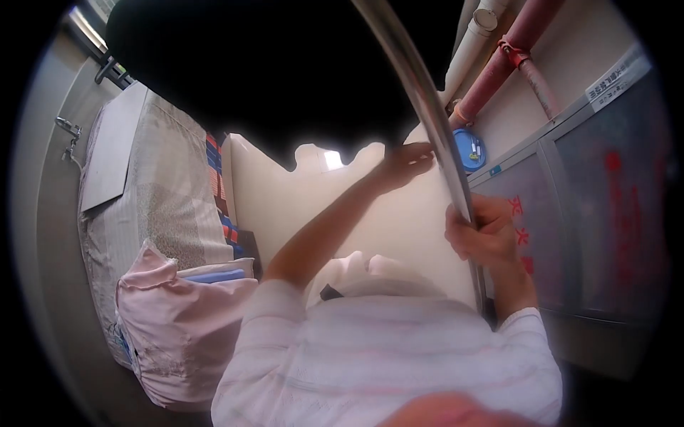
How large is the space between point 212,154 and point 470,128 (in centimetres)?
140.3

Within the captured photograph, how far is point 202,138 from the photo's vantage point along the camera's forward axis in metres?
0.866

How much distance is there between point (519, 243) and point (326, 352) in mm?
888

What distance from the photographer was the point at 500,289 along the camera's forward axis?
218 millimetres

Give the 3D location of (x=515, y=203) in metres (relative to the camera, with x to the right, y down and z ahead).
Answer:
(0.671, -0.012, 0.680)

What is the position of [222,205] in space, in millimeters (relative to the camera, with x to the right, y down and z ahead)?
(-595, -5, 938)

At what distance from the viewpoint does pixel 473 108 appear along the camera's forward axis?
0.897 meters

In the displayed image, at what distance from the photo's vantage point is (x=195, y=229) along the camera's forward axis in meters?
0.636

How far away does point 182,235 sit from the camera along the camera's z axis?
0.555 meters

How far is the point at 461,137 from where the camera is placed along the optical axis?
1.035 metres

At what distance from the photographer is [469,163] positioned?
1.007m

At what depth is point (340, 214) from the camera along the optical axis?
337 mm

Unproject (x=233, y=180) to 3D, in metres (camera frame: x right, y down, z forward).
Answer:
(-0.697, -0.157, 1.227)

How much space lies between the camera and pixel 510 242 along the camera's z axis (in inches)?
6.85
